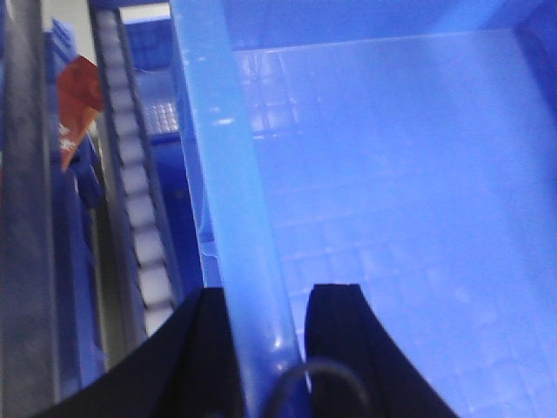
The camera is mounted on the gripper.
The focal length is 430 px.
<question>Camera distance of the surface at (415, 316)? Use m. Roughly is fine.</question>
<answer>~0.29 m.</answer>
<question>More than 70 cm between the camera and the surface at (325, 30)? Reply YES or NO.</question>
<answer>NO.</answer>
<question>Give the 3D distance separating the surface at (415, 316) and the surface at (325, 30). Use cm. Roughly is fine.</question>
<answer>~22 cm.</answer>
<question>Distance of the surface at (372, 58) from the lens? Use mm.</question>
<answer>~333 mm.</answer>
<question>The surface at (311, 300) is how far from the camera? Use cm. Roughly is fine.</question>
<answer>~10 cm.</answer>
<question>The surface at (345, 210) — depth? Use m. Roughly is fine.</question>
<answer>~0.28 m.</answer>
